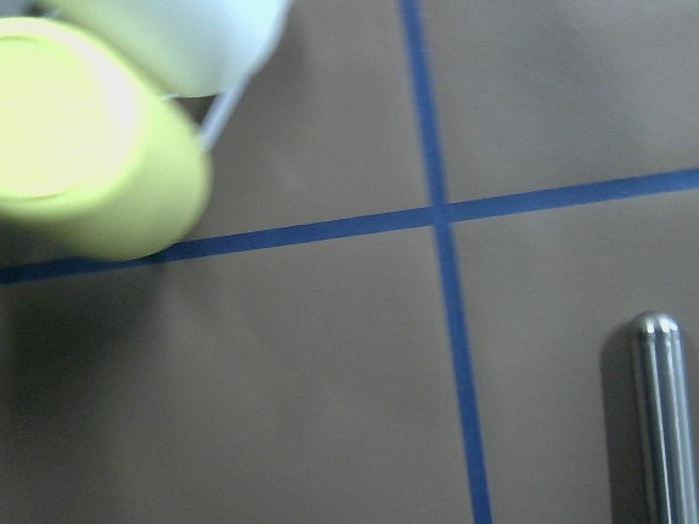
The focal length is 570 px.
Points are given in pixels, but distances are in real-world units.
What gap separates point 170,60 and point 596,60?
8.19 inches

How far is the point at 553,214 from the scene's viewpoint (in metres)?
0.29

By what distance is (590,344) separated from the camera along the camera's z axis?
0.29m

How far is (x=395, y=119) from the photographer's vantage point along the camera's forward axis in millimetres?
298

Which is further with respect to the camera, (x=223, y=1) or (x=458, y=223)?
(x=458, y=223)

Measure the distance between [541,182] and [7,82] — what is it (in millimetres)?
236

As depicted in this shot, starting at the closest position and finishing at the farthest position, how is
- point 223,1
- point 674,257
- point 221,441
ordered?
point 223,1 → point 674,257 → point 221,441

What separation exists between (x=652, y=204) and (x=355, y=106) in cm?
16.0

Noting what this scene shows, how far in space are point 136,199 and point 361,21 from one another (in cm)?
17.9

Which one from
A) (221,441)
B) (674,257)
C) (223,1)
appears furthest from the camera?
(221,441)

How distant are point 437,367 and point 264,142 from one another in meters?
0.15

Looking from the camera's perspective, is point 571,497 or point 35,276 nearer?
point 571,497

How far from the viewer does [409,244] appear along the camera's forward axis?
0.988ft

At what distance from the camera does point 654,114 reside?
0.28 m

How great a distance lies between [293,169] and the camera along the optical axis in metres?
0.31

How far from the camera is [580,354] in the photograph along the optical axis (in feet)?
0.96

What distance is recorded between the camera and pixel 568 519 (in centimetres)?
29.9

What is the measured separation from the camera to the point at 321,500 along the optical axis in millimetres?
314

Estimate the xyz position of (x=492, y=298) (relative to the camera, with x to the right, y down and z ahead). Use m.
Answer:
(0.076, 0.019, 0.298)

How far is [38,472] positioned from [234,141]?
0.741ft

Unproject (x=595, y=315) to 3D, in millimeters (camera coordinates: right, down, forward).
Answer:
(127, 28, 292)

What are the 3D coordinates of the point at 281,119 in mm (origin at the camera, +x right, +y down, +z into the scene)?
(-36, -76, 305)

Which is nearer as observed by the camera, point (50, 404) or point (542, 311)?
point (542, 311)
